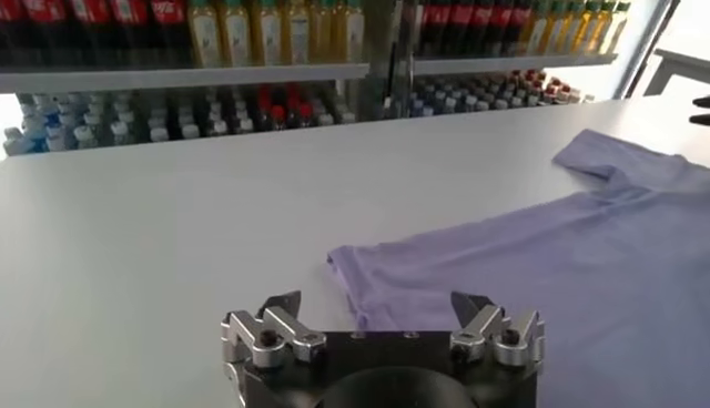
Input: What distance is the point at (507, 22) from the camera at, in cm?
Output: 109.7
Input: What depth would a depth sensor at the camera report for the point at (152, 253), in cm?
Output: 28.1
Input: How far away does the point at (432, 306) sit from the point where this was shot, in cm?
Output: 26.2
Input: the point at (499, 24) further than 50 cm from cam
Output: yes
Input: Is it the point at (357, 54) or the point at (217, 329) that's closer to the camera?
Output: point at (217, 329)
Input: the depth at the point at (557, 262), in cm?
Output: 31.0
